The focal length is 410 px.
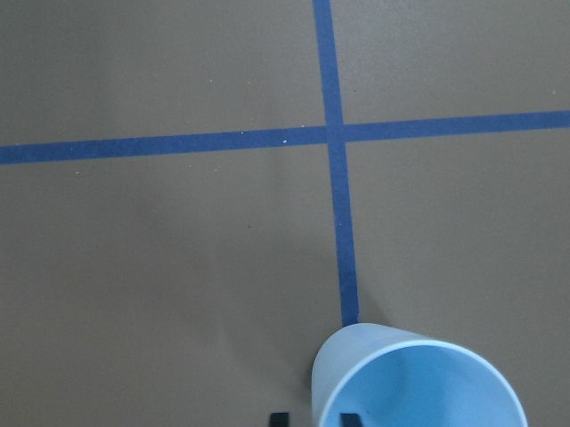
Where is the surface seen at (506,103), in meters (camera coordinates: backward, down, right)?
(-0.238, -0.065, 0.128)

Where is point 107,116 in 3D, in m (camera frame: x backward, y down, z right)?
(-0.225, -0.054, -0.097)

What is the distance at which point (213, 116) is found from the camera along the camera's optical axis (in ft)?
0.749

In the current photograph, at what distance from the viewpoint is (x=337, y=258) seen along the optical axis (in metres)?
0.229

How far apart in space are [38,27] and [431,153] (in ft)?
0.750

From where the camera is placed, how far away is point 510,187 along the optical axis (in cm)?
23.7

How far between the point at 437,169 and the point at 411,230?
38 mm

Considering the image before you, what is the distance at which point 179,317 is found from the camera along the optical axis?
0.733 feet

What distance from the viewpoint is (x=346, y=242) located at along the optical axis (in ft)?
0.754

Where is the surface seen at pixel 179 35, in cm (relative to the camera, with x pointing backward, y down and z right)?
(-22.9, -10.0, -5.9)

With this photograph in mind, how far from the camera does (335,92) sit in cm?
23.3

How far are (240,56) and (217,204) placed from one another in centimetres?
8.3

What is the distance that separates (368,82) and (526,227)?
0.403ft

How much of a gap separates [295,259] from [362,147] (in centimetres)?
7.3

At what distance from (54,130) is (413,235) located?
0.205 meters

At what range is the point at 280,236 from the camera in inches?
8.98

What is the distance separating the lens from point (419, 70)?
23.6 cm

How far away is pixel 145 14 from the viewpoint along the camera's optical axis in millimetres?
229
